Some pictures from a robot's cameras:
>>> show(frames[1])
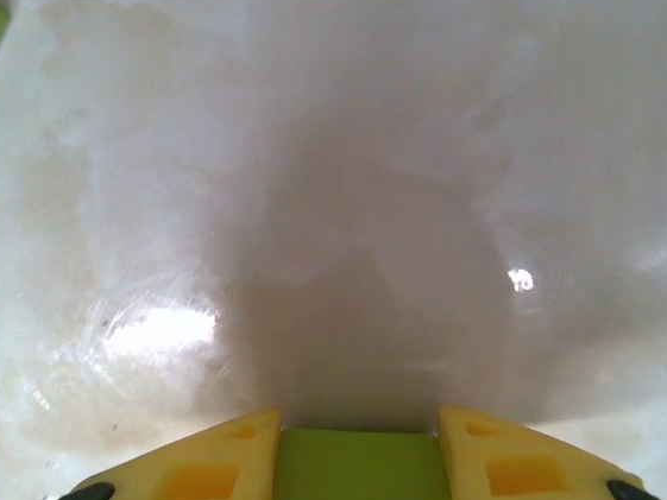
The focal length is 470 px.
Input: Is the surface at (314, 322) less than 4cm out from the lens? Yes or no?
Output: no
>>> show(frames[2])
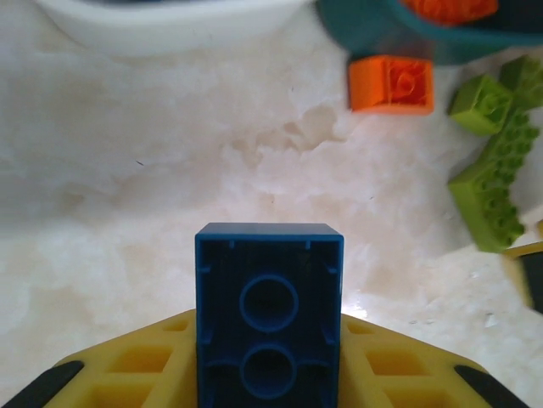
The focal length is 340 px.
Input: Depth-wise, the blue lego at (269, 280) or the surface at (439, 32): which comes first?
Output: the blue lego at (269, 280)
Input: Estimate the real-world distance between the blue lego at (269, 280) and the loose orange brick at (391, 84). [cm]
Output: around 18.9cm
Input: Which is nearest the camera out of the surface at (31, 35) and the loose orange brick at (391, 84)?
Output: the surface at (31, 35)
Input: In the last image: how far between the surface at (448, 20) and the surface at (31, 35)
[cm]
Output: around 26.4cm
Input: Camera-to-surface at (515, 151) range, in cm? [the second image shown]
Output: around 26.5cm
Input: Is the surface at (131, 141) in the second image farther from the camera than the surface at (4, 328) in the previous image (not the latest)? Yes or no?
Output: yes
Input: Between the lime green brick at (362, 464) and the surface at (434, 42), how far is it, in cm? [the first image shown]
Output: around 7.0cm
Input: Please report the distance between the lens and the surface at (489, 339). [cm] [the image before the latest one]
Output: around 8.7cm
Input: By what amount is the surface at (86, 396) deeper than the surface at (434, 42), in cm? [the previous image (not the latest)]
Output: around 2.9cm
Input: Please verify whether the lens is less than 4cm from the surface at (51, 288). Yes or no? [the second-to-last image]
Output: no
